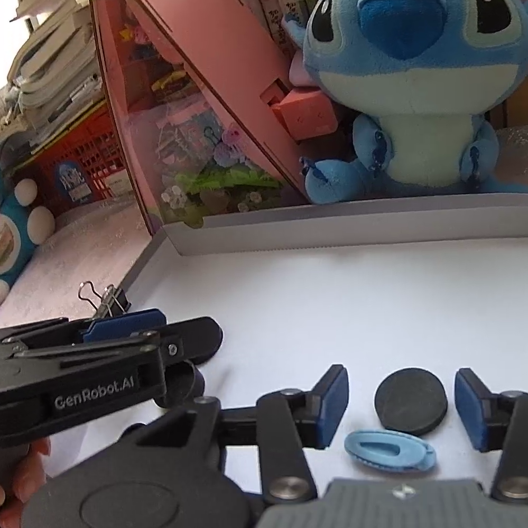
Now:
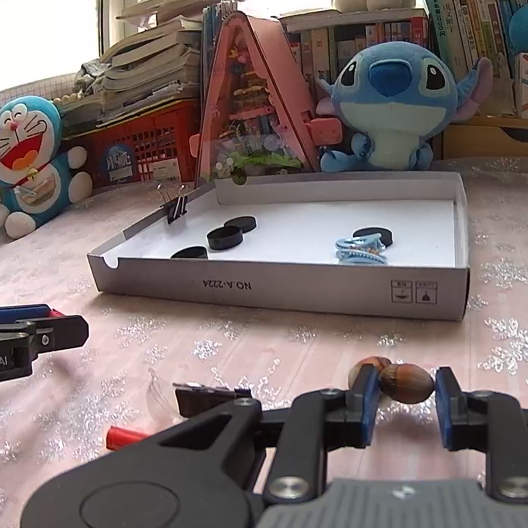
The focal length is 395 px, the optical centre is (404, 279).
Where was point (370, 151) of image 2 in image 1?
[387, 158]
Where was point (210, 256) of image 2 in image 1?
hidden
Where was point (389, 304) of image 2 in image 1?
out of view
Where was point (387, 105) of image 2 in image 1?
[405, 75]
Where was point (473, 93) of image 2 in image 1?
out of view
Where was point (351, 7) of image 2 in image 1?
out of view
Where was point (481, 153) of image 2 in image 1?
out of view
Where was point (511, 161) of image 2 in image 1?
out of view
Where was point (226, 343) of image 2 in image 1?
out of view
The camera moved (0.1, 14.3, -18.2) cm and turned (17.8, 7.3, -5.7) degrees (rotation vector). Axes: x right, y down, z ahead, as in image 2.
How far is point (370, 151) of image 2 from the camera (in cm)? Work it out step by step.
Match in image 1: (387, 158)
Lens distortion: too large to triangulate
Depth by eye ~ 42.8 cm
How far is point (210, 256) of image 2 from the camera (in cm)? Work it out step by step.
Match in image 1: hidden, so can't triangulate
Depth by eye ~ 31.6 cm
